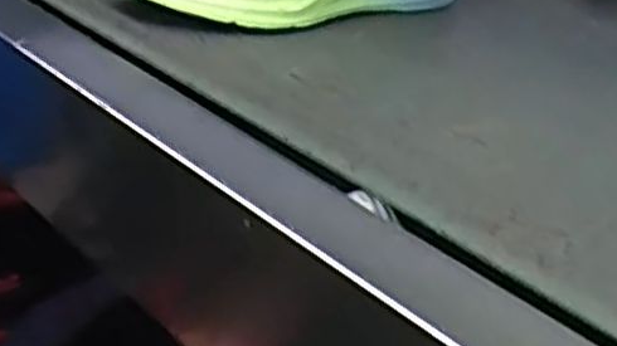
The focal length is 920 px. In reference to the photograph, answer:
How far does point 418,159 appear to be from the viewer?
16.81 inches

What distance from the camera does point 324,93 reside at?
50.3 centimetres

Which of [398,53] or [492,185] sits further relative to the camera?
[398,53]

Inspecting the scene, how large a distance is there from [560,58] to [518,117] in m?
0.13

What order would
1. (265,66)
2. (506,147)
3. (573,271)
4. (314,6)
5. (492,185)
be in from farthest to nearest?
(314,6), (265,66), (506,147), (492,185), (573,271)

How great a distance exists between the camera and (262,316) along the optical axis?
0.65 m

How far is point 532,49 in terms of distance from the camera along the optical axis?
0.60m

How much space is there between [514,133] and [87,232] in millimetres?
398

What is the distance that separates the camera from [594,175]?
425 millimetres

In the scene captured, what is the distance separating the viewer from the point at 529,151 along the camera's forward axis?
43.8cm

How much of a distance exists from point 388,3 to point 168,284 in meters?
0.24

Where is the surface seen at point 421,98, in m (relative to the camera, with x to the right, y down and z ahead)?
(0.061, -0.040, 0.496)

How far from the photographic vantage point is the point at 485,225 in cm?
37.5

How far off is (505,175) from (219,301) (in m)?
0.29

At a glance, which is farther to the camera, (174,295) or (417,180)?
(174,295)

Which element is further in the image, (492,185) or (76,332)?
(76,332)

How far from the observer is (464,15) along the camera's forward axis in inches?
26.48

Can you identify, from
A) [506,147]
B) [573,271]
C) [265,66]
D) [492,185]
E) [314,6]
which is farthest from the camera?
[314,6]

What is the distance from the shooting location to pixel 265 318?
25.60 inches

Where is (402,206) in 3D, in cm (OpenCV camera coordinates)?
(4.0, 1.5, 39.4)

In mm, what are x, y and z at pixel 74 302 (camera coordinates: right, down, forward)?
(-238, 133, 959)

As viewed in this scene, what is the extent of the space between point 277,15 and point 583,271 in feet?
0.99

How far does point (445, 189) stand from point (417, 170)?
0.070ft
